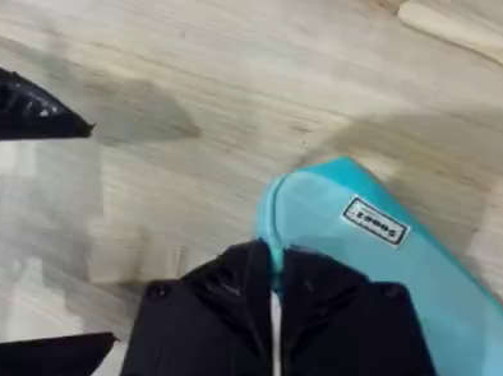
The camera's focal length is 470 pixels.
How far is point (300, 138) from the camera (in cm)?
29.5
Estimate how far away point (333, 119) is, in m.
0.289
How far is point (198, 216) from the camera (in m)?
0.315
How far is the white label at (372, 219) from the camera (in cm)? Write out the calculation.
Actual size ~ 3.1 cm
Endpoints: (348, 206), (403, 238)
Apparent size = sqrt((403 - 348)**2 + (238 - 206)**2) = 64 px
Depth = focal length * actual size / apparent size = 470 * 3.1 / 64 = 22.8 cm
